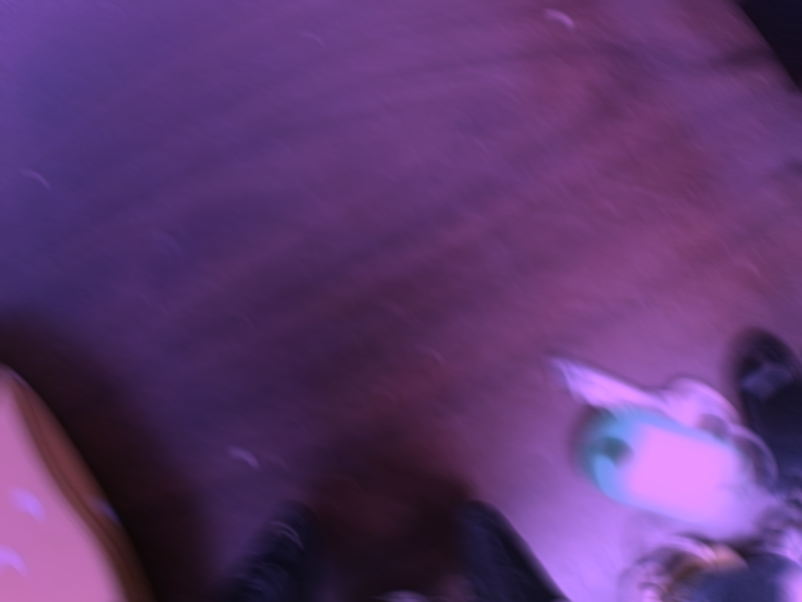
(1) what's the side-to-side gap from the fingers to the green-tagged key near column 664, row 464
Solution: 6.4 centimeters right, approximately.
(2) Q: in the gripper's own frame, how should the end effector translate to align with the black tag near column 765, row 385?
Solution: 10.0 centimeters right and 2.7 centimeters up should do it.
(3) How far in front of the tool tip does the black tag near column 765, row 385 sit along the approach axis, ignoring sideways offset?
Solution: 0.9 centimeters in the pointing direction.
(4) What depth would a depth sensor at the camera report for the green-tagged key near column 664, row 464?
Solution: 8.7 centimeters from the camera.
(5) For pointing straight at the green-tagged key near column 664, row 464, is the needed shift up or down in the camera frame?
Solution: Shift up, then it points at the green-tagged key near column 664, row 464.
